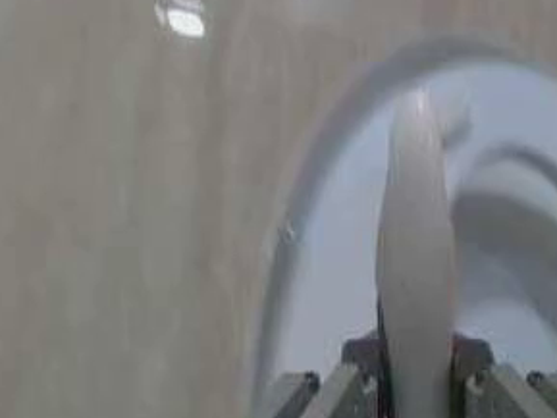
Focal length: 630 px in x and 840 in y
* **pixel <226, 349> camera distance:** 71.9cm
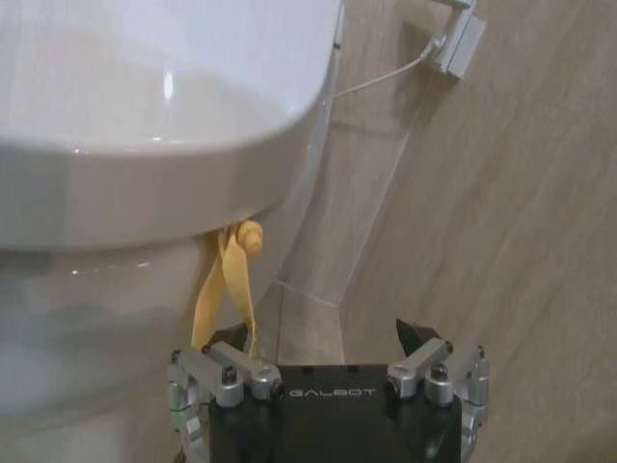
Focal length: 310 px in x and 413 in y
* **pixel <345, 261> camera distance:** 91.1cm
